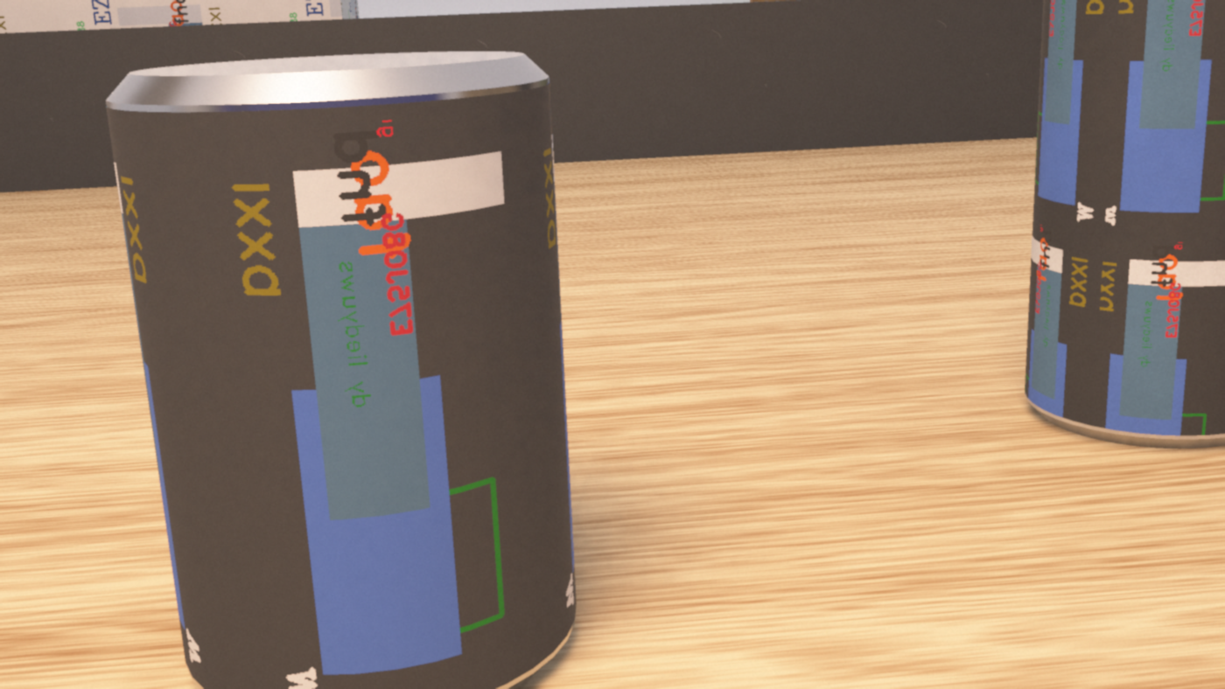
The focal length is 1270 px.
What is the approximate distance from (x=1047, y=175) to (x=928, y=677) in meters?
0.162

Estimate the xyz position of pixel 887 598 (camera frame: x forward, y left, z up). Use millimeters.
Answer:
(255, -55, -51)

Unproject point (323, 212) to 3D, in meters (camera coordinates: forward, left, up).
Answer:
(0.188, 0.043, 0.019)

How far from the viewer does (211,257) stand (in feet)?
0.629

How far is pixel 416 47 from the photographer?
0.928 m

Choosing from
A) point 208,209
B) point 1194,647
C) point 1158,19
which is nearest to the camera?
point 208,209

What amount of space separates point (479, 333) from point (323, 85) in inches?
1.78

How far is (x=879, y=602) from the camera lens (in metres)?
0.254

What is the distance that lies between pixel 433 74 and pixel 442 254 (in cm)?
2.7

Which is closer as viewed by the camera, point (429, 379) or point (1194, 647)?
point (429, 379)

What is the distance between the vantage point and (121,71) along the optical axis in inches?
35.81

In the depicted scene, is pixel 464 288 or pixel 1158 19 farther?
pixel 1158 19

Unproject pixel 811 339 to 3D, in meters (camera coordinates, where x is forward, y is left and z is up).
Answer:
(0.447, -0.070, 0.002)

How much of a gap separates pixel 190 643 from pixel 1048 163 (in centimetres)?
24.2

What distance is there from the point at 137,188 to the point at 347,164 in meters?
0.037

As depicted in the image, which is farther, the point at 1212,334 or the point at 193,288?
the point at 1212,334

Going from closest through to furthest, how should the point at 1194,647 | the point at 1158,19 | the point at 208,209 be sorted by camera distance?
the point at 208,209, the point at 1194,647, the point at 1158,19

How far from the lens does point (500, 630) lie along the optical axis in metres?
0.216

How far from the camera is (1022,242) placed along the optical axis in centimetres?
59.9

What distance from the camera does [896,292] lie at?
1.677ft

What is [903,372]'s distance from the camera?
40.5 cm

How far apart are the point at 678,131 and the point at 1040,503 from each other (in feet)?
2.290

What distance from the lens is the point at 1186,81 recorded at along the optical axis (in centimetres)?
30.2
